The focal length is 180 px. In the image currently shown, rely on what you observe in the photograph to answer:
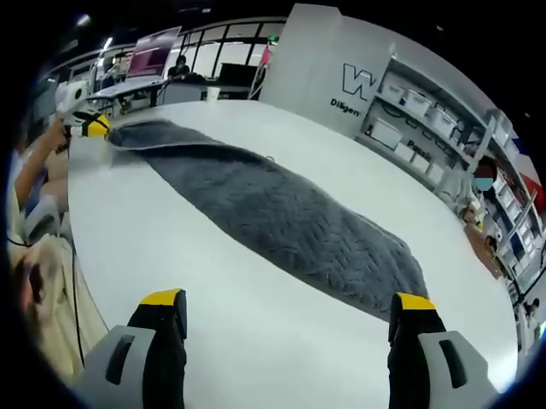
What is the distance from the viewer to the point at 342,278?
7.84 inches

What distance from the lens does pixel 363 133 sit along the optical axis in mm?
1977

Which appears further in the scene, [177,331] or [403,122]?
[403,122]

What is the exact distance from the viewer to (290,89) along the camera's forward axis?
91.93 inches

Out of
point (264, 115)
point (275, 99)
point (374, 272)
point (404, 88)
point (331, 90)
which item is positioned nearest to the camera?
point (374, 272)

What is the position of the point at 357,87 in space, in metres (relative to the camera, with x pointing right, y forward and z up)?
(1.090, 1.990, 1.814)

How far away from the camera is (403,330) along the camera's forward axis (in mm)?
60

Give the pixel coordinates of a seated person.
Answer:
(479, 188)

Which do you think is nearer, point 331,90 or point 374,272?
point 374,272

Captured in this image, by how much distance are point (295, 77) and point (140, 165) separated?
9.241ft

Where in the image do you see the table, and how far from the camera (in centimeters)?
(171,256), 16.1 centimeters

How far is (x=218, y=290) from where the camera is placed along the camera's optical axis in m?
0.154

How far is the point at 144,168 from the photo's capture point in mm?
248

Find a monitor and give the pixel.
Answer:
(149,61)

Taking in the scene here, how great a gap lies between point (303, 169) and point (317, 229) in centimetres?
19.2

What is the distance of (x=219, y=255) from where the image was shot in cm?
18.4

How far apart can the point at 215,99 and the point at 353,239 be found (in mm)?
942

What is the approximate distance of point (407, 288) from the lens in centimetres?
20.6

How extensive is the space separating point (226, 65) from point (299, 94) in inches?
77.69

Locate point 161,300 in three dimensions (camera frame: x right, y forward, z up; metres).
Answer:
(-0.067, 0.075, -0.049)
